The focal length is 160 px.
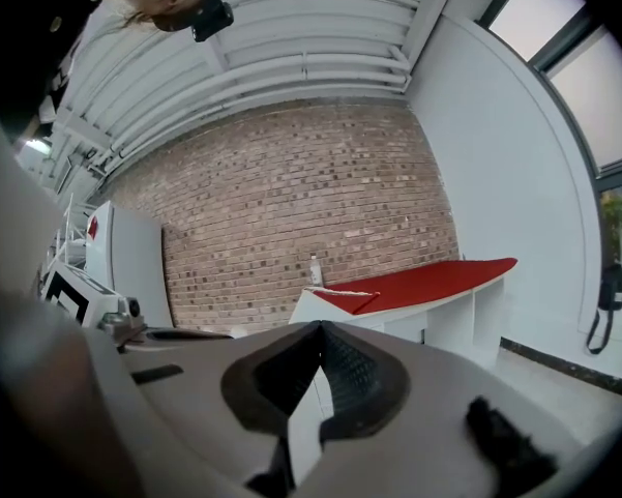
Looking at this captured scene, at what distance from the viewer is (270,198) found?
1179mm

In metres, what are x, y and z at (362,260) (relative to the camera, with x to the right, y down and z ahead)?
(0.385, 0.086, 1.126)

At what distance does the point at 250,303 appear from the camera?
1.15 m

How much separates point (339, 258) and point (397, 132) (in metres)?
1.36

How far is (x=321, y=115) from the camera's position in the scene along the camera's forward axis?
1.21m

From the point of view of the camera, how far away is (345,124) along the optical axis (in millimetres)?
1190

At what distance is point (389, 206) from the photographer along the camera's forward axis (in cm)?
113.7

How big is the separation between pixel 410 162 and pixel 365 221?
0.75 meters

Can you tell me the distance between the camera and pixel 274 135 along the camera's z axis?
3.971ft

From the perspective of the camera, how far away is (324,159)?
1.18m

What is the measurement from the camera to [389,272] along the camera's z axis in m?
1.11

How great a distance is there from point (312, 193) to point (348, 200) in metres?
0.29

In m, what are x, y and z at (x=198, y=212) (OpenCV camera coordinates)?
(-0.992, -0.310, 1.203)

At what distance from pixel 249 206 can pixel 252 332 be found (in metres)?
1.00

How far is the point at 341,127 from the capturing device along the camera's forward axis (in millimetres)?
1189

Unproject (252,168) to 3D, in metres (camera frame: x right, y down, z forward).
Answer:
(-0.506, -0.678, 1.201)

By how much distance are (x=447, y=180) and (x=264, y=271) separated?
5.864ft

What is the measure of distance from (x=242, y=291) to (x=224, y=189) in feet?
2.80
